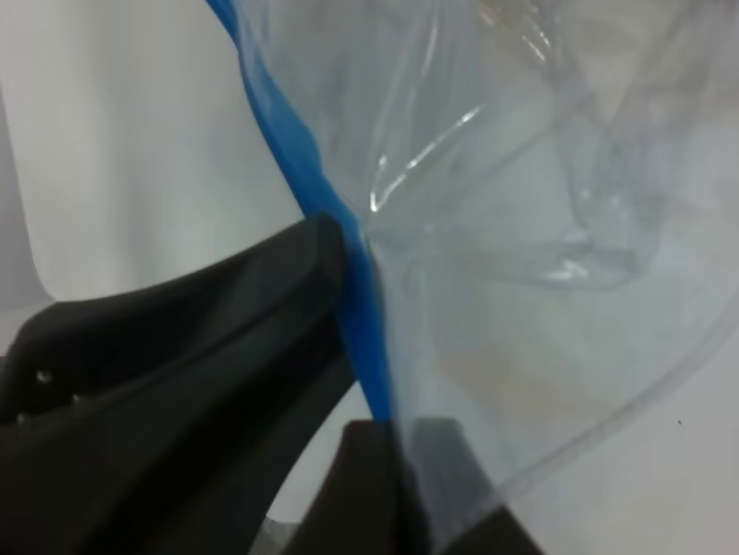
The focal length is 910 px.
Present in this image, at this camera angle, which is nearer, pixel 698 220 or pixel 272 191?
pixel 698 220

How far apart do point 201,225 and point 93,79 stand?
13.8 cm

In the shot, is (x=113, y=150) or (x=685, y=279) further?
(x=113, y=150)

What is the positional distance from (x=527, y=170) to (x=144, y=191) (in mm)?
311

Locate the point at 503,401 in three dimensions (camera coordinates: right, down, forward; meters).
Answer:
(0.047, 0.044, 0.325)

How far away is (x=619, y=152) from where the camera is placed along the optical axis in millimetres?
265

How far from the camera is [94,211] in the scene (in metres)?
0.624

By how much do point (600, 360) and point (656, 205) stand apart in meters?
0.055

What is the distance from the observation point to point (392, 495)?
0.096 metres

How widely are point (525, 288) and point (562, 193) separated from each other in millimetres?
38

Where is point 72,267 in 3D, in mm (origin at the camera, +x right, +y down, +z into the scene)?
(-225, -8, 695)

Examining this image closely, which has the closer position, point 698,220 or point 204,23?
point 698,220

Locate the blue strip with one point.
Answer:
(296, 141)

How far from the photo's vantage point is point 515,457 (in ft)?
1.078

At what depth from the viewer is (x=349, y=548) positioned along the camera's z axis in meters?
0.087

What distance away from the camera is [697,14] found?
0.236 metres

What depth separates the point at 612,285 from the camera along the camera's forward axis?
0.913ft

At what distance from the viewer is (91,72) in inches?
22.05
